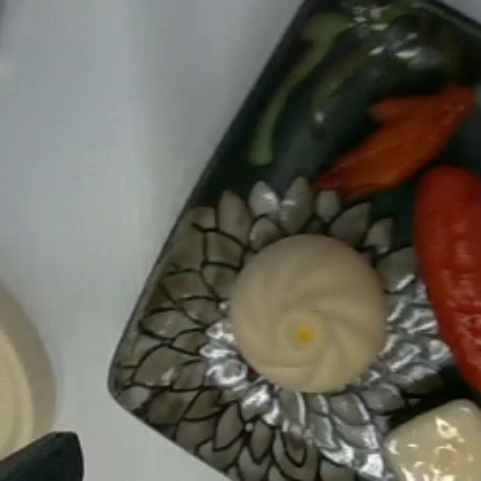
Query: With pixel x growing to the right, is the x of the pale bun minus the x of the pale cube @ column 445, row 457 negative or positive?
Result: negative
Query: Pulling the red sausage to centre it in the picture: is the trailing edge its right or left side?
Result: right
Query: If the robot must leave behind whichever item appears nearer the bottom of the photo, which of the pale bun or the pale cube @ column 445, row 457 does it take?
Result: the pale bun
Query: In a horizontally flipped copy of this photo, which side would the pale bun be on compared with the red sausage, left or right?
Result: right
